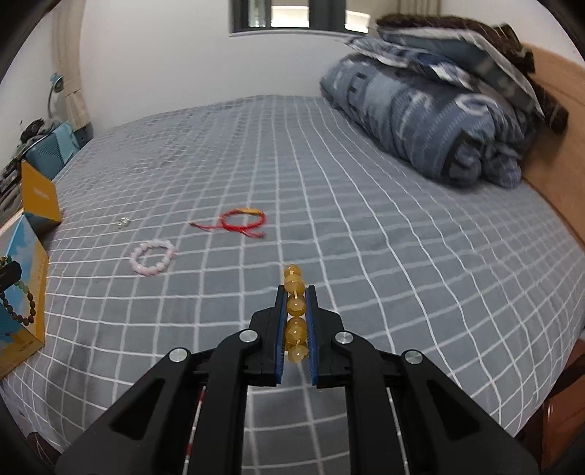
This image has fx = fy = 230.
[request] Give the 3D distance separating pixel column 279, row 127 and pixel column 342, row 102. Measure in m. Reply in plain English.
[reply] Between pixel column 279, row 127 and pixel column 342, row 102, the distance is 0.283 m.
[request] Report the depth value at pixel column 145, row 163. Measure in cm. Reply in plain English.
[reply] Pixel column 145, row 163 has a depth from the camera of 56.7 cm.
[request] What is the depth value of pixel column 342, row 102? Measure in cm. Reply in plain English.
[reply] The distance between the lens and pixel column 342, row 102 is 77.3 cm.
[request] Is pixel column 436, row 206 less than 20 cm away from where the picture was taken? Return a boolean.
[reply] false
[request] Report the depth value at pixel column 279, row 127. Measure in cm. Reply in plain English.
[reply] In this image, the depth of pixel column 279, row 127 is roughly 75.1 cm.
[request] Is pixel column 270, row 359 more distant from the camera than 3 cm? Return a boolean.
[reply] true
